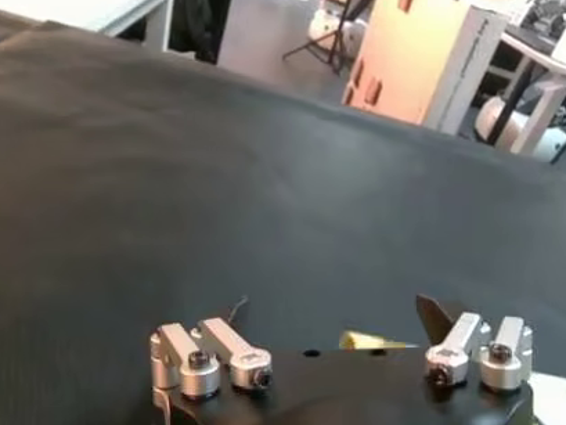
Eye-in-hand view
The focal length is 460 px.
**Of the surface at (339,324) and the surface at (473,22), which lies nearer to the camera?**
The surface at (339,324).

**At what distance from the camera does the surface at (312,306) appear?**
About 250 mm.

**Camera-to-surface at (169,313) range?**
About 223 mm.

**Work out how far the surface at (507,75) is from the camera's viewpoint.**
About 3491 mm.

**Work out how far the surface at (74,313) is from the camera's viewpoint.**
About 210 mm.

